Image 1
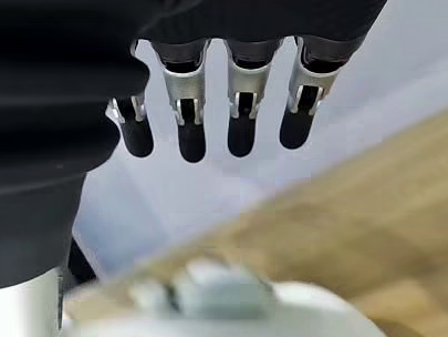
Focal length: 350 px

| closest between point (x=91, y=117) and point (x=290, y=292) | Point (x=91, y=117). |
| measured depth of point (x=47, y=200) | 0.063 m. |
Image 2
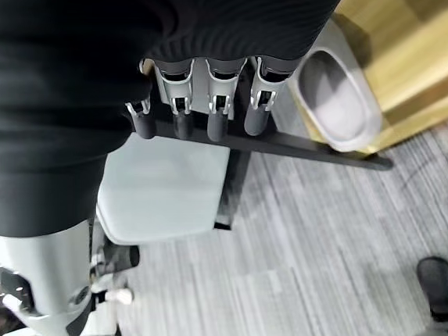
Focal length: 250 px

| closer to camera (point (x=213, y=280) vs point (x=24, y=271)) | Point (x=24, y=271). |
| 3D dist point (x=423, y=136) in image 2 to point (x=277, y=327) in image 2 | 0.754 m. |
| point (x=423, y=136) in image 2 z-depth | 0.623 m. |
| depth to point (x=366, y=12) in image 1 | 0.083 m. |
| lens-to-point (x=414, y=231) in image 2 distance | 0.619 m. |
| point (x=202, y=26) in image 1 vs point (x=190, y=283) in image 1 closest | Point (x=202, y=26) in image 1. |
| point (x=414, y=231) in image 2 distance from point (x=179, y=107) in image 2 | 0.692 m. |
